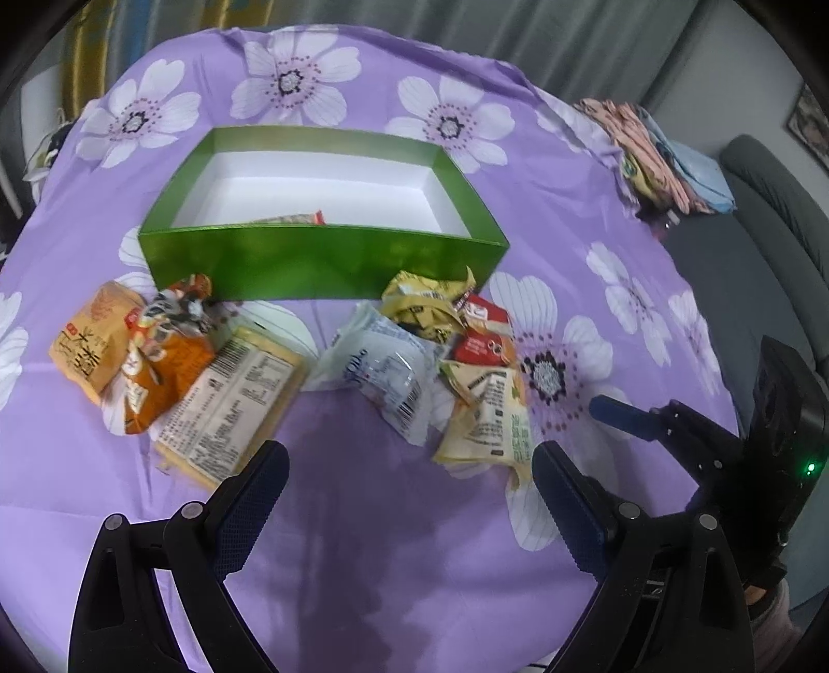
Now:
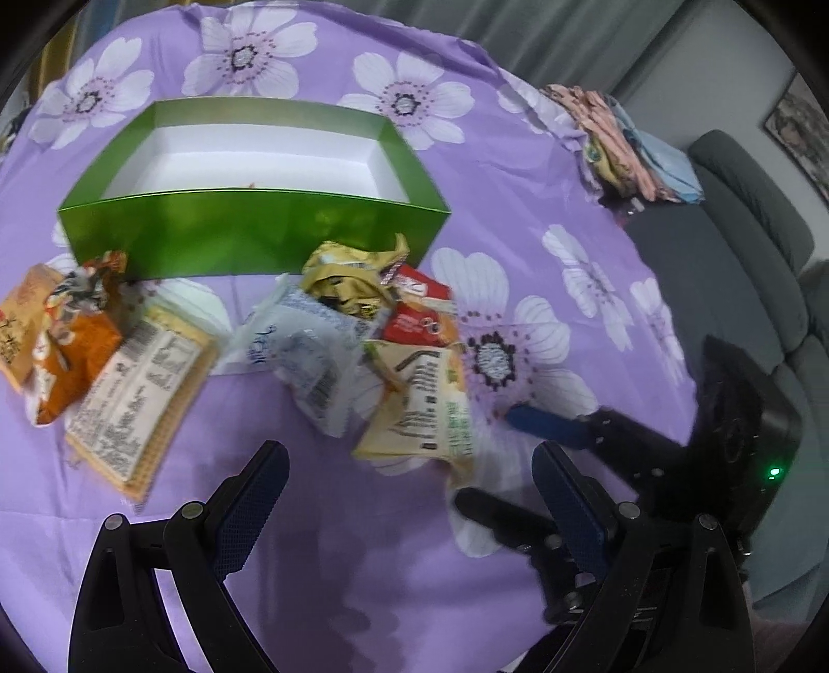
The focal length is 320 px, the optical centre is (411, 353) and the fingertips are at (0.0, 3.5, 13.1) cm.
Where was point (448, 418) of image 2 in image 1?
[512, 428]
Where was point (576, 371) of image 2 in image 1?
[619, 386]
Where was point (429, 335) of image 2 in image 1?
[493, 356]
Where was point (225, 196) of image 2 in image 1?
[302, 231]
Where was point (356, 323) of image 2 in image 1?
[434, 347]
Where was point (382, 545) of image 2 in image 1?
[449, 539]
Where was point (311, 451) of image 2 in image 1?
[392, 457]
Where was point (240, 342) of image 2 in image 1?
[330, 363]
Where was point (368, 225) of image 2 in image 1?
[435, 257]
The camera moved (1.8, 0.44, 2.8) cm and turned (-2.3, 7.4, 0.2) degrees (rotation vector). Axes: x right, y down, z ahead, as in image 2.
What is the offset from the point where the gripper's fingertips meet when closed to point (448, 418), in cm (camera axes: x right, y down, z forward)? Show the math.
In image 1: (512, 428)
Lens distortion: too large to triangulate
Depth by eye ≈ 16.7 cm
Right of the camera = (x - centre x) * depth / focal length = (448 - 411) * 16.7 / 320 = 1.9 cm
Down from the camera = (y - centre y) * depth / focal length = (418 - 353) * 16.7 / 320 = 3.4 cm
Offset = (right, down, depth) - fingertips = (1.9, 3.4, 16.7) - (0.0, 3.5, 13.1) = (1.9, -0.1, 3.6) cm
Between the fingers? no
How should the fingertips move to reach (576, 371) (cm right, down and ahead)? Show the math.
In image 1: (619, 386)
Lens distortion: too large to triangulate
Depth by eye ≈ 28.6 cm
Right of the camera ≈ 16.4 cm
Down from the camera ≈ 1.8 cm
Offset = (right, down, depth) - fingertips = (16.4, 1.8, 28.6) - (0.0, 3.5, 13.1) = (16.4, -1.7, 15.5) cm
Between the fingers? no
